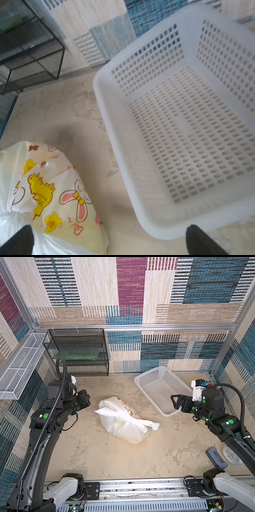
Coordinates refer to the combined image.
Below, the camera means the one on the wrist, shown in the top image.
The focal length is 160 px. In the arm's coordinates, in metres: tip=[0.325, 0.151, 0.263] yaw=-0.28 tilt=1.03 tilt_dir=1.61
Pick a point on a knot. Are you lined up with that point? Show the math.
Knot: pixel (5, 218)
Going straight down, the gripper lands at: (164, 238)
Offset right in the image: about -0.214 m
Offset up in the image: about 0.022 m
Image right, in the arm's axes = (cos(yaw), sin(yaw)) = (cos(-0.28), sin(-0.28)) = (0.961, -0.276)
Image up, in the arm's axes = (-sin(yaw), cos(yaw)) = (0.276, 0.961)
Move = offset right * image right + offset up * image up = -0.214 * (0.961, -0.276) + 0.022 * (0.276, 0.961) = (-0.200, 0.080) m
Goal = tip + move = (0.325, 0.151) + (-0.200, 0.080) = (0.125, 0.231) m
Distance to move = sqrt((-0.200)^2 + 0.080^2) = 0.215 m
Lined up (within 0.02 m)? 0.215 >= 0.02, so no
